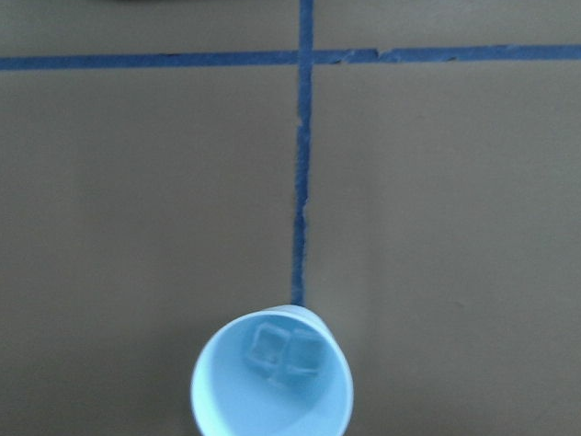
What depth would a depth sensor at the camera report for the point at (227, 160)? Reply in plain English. The depth is 0.295 metres.
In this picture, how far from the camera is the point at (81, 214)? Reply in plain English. About 0.304 metres from the camera.
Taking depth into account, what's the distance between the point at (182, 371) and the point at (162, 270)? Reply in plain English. Roughly 0.070 metres.
